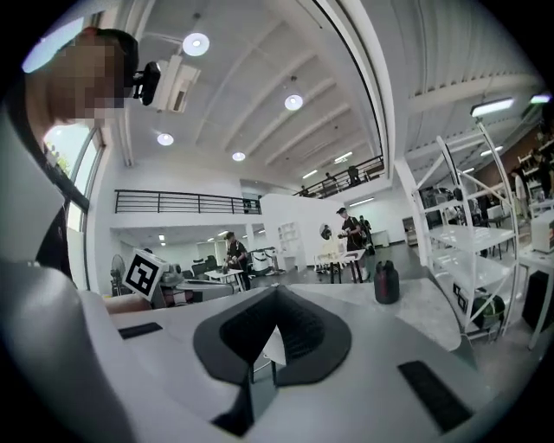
Along the viewing direction, how far away is the jar, in feet? Tell me briefly. It may not be in the frame, in which case answer "None".
Roughly 1.6 ft.
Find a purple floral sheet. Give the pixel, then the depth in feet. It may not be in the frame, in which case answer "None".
None
If you measured from the camera, would the point at <220, 294> or the point at <270, 265> be closer? Answer in a sentence.
Pretty sure it's the point at <220, 294>.
